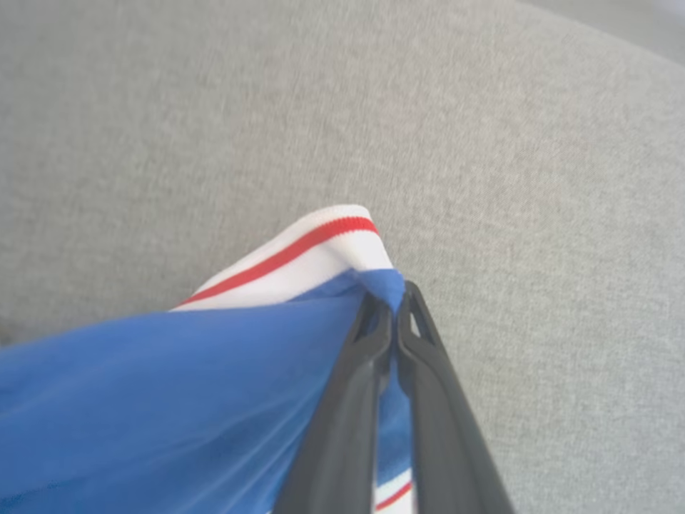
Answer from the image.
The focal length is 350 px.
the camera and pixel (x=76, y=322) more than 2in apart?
yes

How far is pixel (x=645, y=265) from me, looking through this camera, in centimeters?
around 18.3cm

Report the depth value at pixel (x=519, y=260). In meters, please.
around 0.173m

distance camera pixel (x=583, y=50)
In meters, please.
around 0.207m

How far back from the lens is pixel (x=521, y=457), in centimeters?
around 16.0cm

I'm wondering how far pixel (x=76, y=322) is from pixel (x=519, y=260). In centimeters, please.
around 20.0cm

